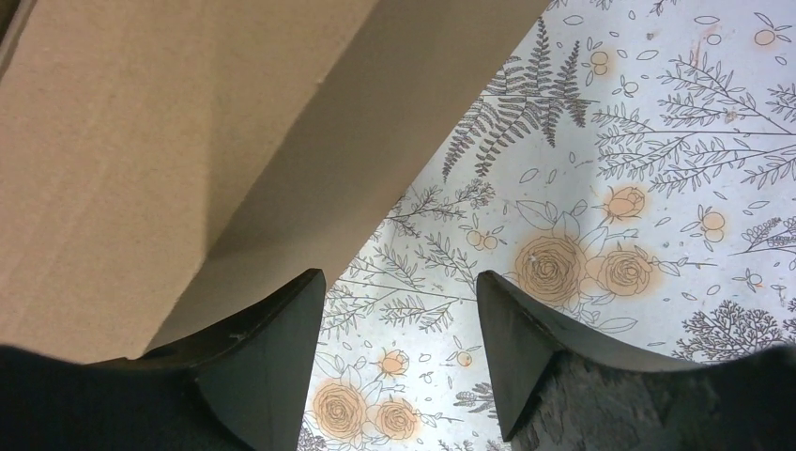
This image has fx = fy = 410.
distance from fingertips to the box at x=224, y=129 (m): 0.085
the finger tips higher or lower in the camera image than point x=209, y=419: higher
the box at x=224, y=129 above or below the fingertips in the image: above
